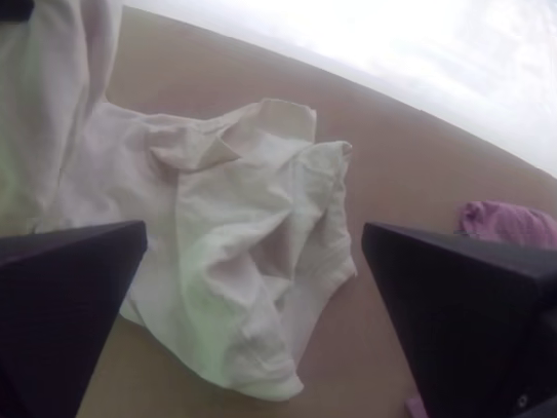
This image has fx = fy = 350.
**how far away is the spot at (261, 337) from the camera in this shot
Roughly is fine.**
approx. 0.26 m

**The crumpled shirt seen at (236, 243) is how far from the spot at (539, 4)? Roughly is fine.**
approx. 0.54 m

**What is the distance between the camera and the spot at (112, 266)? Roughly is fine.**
approx. 0.09 m

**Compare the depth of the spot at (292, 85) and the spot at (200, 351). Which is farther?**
the spot at (292, 85)

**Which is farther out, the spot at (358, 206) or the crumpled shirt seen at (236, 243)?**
the spot at (358, 206)

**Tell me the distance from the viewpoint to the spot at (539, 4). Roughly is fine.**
approx. 0.35 m

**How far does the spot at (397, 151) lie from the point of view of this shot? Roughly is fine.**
approx. 0.39 m

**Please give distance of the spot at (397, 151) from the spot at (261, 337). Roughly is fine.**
approx. 0.25 m

